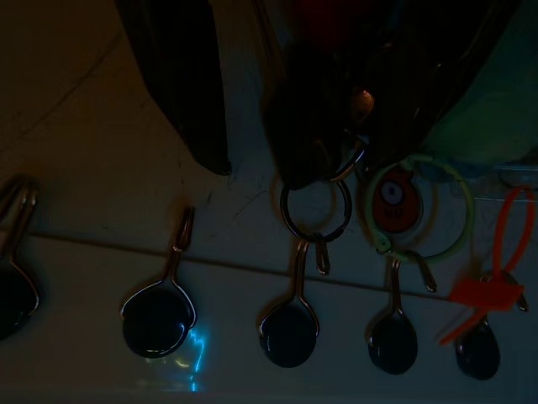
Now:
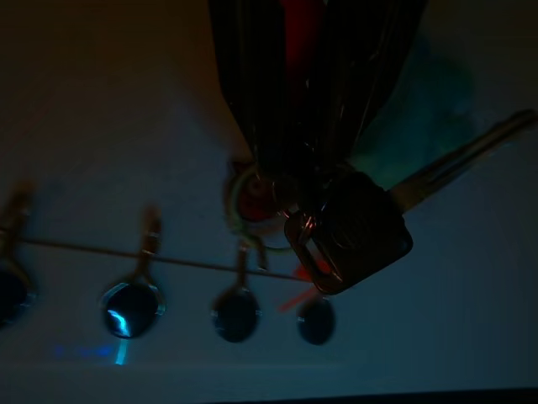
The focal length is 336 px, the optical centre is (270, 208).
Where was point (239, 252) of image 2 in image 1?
[391, 270]
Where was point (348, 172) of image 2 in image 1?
on the gripper
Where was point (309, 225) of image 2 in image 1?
moved
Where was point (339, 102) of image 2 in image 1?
on the gripper
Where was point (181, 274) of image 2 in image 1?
[332, 293]
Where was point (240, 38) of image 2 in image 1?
on the gripper
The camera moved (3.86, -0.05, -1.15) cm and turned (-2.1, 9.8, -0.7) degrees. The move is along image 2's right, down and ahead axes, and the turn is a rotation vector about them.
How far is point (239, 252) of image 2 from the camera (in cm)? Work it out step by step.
Match in image 1: (391, 270)
Lens distortion: small
With the camera's turn undone = (391, 270) rotated by (2.1, -9.8, 0.7) degrees = (328, 256)
Shift in x = 328 − 239 = 89 px
Pixels from centre = 328 − 270 = 58 px
Depth = (focal length × move right − pixels from centre × move ahead) / shift = (336 × 3.86 − 58 × (-1.15)) / 89 = (1296.96 − (-66.7)) / 89 = 1363.66 / 89 = 15.3 cm
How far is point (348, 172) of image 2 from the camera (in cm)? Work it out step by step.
Match in image 1: it moves with the camera, so can't triangulate
Depth by eye ≈ 9.6 cm
